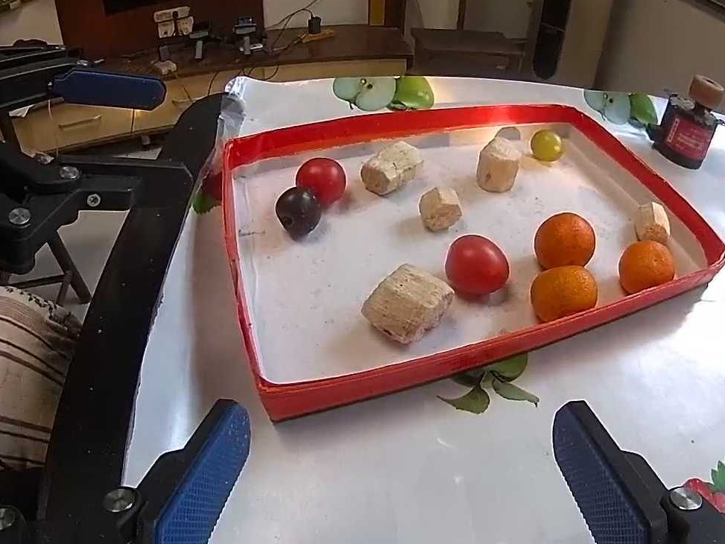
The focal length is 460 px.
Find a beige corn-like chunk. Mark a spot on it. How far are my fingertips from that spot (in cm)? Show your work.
Where the fingertips would meet: pixel (402, 408), depth: about 12.9 cm
Beige corn-like chunk: pixel (409, 302), depth: about 20.4 cm
Forward = object depth - fingertip depth = 20.4 - 12.9 = 7.5 cm
Right of the fingertips: about 0.4 cm
Down from the fingertips: about -2.8 cm
Straight-line distance = sqrt(forward^2 + right^2 + down^2) = sqrt(7.5^2 + 0.4^2 + (-2.8)^2) = 8.0 cm
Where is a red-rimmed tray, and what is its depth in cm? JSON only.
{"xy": [314, 352], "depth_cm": 21.6}
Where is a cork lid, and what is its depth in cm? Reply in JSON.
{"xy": [707, 93], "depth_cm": 33.0}
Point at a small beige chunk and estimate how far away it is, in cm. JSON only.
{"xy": [500, 157], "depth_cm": 29.4}
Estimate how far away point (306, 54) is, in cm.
166.7
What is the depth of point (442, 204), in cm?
26.6
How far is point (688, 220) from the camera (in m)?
0.278
